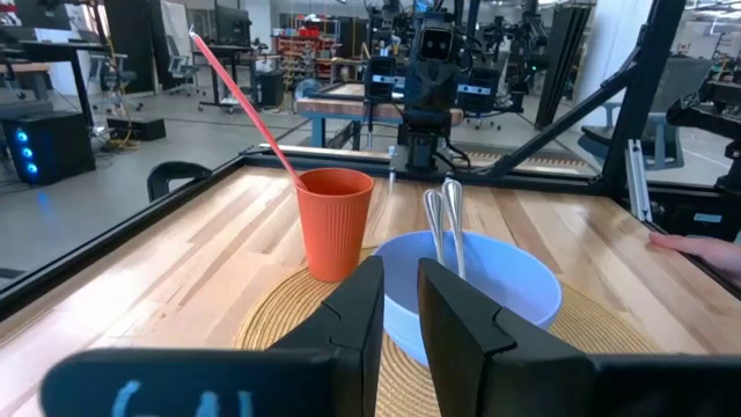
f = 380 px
The side-to-side move that centers the gripper on the bowl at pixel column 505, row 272 is 11.5 centimetres to the right.
The remaining forward travel before the fingers are even with the red ribbed cup is 26.1 centimetres.
The approach-axis offset between the TCP and the metal utensil at pixel column 452, row 185 is 29.3 centimetres.
